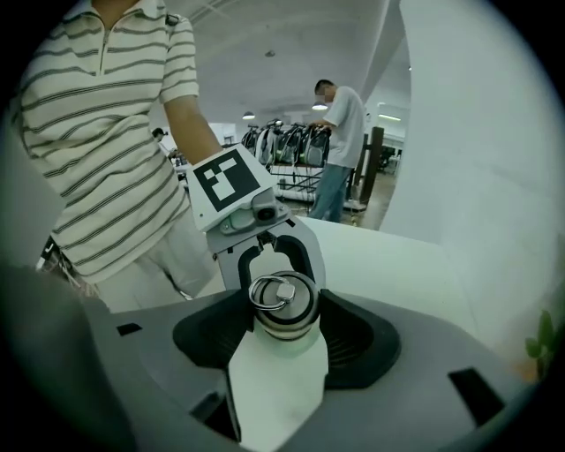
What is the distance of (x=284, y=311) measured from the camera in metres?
0.081

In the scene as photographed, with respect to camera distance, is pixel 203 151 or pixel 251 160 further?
pixel 203 151

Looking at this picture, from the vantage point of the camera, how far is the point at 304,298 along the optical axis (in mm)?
87

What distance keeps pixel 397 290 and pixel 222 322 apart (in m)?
0.314

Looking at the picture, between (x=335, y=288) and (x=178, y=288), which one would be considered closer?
(x=335, y=288)

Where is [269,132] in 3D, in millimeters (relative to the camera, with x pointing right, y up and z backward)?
(-149, 1050, -1320)

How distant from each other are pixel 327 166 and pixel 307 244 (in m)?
1.302

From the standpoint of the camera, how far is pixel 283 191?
2256 millimetres

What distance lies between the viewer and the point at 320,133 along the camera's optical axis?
1164 millimetres

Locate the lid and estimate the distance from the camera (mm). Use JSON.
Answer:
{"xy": [283, 304], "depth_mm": 83}

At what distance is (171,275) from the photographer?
28.8 cm

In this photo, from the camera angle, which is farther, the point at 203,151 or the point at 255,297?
the point at 203,151

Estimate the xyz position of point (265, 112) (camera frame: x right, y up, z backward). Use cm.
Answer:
(-55.3, 355.6, -341.8)

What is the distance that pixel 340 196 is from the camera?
147.8cm

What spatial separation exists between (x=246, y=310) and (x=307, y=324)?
1.71 inches

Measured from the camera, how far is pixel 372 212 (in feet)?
6.755

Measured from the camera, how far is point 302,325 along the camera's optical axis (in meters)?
0.076

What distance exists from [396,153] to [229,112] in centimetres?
545.6
